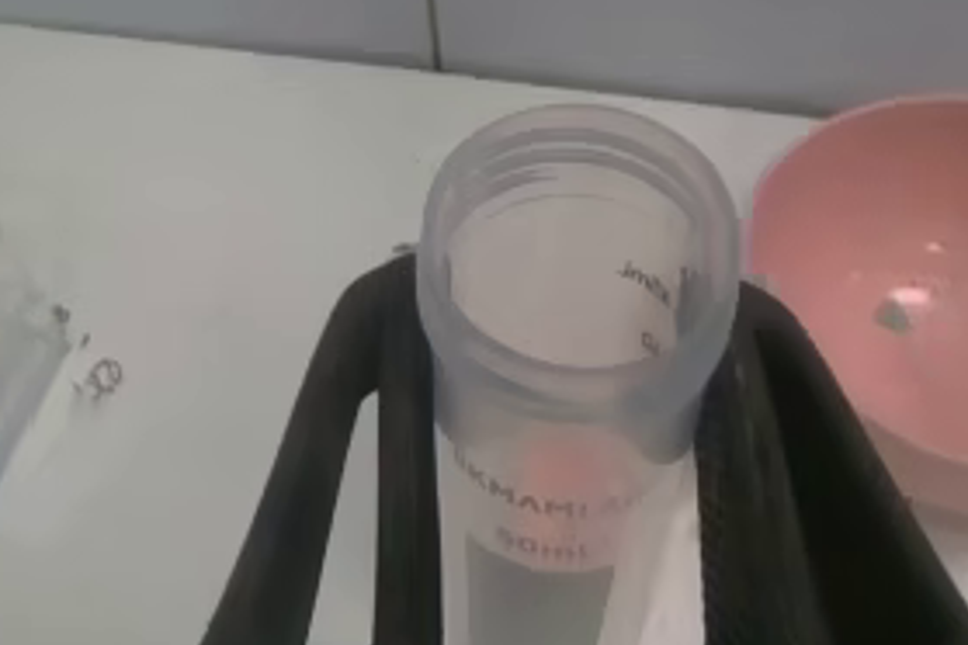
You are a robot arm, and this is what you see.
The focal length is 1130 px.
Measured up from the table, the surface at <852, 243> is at three centimetres.
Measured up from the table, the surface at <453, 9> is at four centimetres.
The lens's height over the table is thirty-five centimetres.
